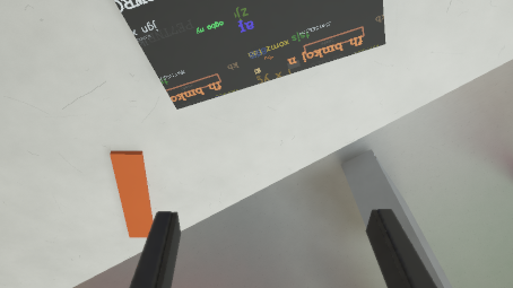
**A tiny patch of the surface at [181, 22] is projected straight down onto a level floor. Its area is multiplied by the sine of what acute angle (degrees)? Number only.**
90

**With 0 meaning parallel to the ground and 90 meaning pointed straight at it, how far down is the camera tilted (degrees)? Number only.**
48

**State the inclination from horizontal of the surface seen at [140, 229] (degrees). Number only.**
0

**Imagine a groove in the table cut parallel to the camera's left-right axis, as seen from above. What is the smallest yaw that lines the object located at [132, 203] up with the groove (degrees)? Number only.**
84

